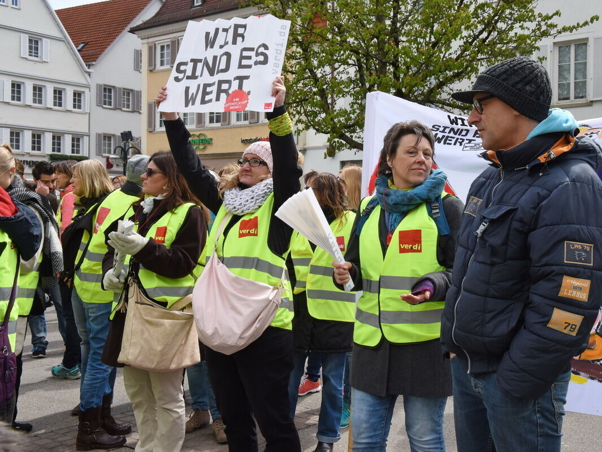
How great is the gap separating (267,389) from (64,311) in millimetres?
4570

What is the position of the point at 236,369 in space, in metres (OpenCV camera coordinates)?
(-0.35, 0.78, 3.68)

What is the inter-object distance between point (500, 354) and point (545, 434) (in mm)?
329

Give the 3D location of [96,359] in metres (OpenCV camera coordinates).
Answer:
(-1.51, 0.98, 4.97)

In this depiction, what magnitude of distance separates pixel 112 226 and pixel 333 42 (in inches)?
492

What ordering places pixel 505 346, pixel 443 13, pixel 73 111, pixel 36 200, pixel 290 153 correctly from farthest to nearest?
pixel 73 111, pixel 443 13, pixel 36 200, pixel 290 153, pixel 505 346

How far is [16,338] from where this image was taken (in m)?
4.58

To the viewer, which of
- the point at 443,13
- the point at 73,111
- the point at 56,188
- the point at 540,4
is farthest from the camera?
the point at 73,111

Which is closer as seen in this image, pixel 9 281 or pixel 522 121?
pixel 522 121

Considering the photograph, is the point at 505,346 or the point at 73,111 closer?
the point at 505,346

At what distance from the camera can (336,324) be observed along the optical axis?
195 inches

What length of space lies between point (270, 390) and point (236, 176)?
4.03ft

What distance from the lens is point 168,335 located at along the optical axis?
4.06 meters

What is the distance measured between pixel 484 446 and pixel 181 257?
2.12m

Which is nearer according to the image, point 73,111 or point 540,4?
point 540,4

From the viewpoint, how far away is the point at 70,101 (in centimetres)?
4078

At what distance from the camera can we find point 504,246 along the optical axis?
7.86 feet

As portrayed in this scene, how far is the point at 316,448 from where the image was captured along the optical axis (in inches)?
188

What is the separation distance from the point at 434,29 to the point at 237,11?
15430 mm

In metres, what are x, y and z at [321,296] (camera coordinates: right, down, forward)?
(0.15, 0.52, 4.98)

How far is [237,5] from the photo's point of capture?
29.6 metres

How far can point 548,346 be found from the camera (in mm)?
2262

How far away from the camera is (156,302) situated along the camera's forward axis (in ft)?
13.8
